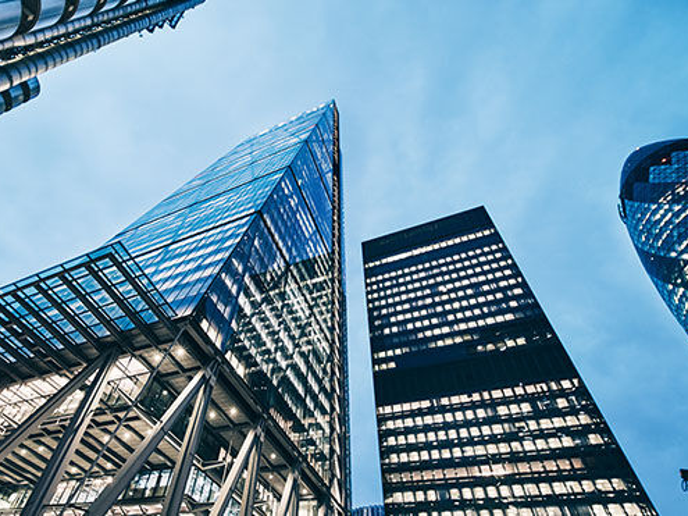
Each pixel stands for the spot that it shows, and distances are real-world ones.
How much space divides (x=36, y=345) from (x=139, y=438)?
30.2 feet

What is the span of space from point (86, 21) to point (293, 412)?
34580mm

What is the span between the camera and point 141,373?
67.4ft

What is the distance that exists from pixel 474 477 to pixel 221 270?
61568 mm

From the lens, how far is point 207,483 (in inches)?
1032

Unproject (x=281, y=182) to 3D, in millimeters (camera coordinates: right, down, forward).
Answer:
(-7520, -8877, 43538)

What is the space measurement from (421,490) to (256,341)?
55492 millimetres

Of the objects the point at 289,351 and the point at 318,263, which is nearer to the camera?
the point at 289,351

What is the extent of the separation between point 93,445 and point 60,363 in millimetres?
8654

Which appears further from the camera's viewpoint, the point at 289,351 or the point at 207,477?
the point at 289,351

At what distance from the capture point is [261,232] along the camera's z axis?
33.5 m

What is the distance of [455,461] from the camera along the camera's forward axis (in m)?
67.4

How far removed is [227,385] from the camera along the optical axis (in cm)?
2209

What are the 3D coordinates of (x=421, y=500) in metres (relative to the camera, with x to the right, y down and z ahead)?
(13.31, 42.00, 64.75)

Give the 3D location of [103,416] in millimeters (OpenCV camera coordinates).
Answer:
(-13693, 8963, 20733)

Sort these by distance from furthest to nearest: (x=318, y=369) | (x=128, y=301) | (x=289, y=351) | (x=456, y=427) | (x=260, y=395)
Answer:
(x=456, y=427), (x=318, y=369), (x=289, y=351), (x=260, y=395), (x=128, y=301)

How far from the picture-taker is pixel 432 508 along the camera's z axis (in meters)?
63.0

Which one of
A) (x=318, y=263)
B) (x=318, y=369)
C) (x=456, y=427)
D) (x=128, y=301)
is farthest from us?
(x=456, y=427)

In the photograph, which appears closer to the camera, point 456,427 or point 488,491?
point 488,491

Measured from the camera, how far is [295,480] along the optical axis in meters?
26.3

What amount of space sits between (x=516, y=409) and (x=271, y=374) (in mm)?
61875

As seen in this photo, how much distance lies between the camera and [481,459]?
66.0m

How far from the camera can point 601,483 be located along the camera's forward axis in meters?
58.1
